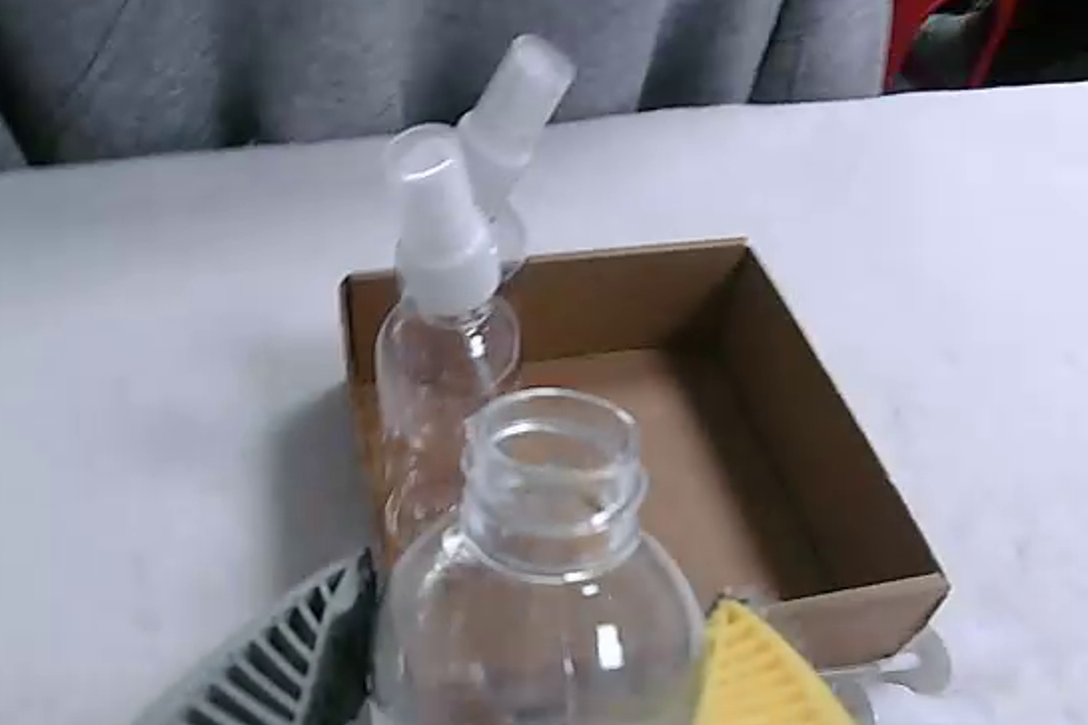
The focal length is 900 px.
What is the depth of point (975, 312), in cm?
41.7
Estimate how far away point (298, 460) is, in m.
0.34
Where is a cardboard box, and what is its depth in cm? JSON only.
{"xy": [775, 504], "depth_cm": 32.9}
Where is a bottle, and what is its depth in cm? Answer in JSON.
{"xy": [540, 634], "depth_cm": 10.9}
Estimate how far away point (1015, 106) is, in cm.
55.6
